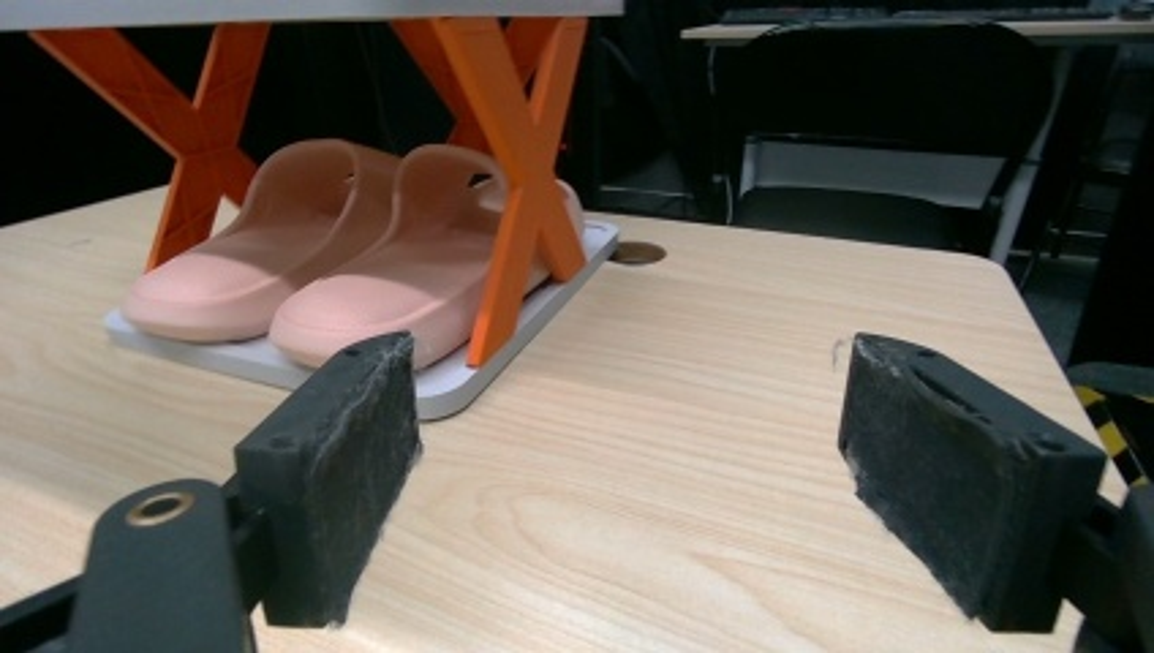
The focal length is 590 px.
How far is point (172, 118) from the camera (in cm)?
35.4
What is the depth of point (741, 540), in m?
0.205
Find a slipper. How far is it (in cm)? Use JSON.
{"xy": [314, 213], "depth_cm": 41.7}
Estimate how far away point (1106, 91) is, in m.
1.627
